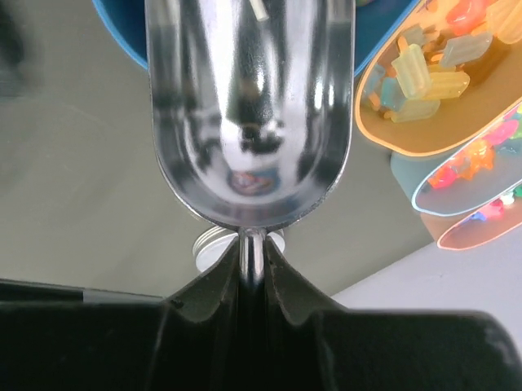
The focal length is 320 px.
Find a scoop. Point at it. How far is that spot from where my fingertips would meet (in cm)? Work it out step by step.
Where the fingertips would meet: at (252, 241), depth ≈ 14.9 cm
Scoop: at (253, 76), depth ≈ 9.7 cm
Forward = object depth - fingertip depth = 9.7 - 14.9 = -5.2 cm
Right of the fingertips ≈ 0.1 cm
Down from the fingertips ≈ -5.7 cm
Total distance = sqrt(forward^2 + right^2 + down^2) = sqrt((-5.2)^2 + 0.1^2 + (-5.7)^2) = 7.7 cm
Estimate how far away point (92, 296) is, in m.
0.316
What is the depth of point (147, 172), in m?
0.203
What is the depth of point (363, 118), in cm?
16.8
